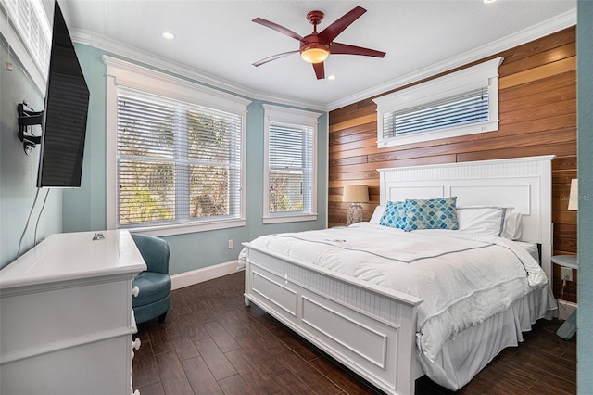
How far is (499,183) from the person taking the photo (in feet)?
9.88

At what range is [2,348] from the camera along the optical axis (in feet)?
2.86

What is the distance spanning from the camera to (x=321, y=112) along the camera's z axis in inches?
207

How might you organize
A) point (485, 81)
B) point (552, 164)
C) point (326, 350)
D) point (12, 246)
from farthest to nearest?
point (485, 81) → point (552, 164) → point (326, 350) → point (12, 246)

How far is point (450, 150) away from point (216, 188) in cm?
309

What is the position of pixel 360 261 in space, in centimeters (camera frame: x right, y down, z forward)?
(42, 42, 188)

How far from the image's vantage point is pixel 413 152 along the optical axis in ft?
12.8

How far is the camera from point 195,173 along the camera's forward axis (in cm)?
379

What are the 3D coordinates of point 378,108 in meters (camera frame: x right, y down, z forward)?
(1.23, -1.33, 4.32)

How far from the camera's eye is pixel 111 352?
3.43 ft

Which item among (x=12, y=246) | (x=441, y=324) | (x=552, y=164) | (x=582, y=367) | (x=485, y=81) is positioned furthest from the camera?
(x=485, y=81)

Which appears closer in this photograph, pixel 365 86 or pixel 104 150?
pixel 104 150

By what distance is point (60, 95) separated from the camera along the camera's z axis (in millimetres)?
1211

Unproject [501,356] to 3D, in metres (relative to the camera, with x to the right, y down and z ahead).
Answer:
(1.49, 1.15, 2.08)

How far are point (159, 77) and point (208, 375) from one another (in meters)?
3.15

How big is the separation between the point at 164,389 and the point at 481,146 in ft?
12.1

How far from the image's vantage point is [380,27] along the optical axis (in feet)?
9.04

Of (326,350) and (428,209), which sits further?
(428,209)

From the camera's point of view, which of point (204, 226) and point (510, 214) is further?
point (204, 226)

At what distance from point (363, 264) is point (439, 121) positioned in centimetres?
267

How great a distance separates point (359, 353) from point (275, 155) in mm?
3509

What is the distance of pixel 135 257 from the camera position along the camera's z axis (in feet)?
3.95

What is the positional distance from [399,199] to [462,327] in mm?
2468
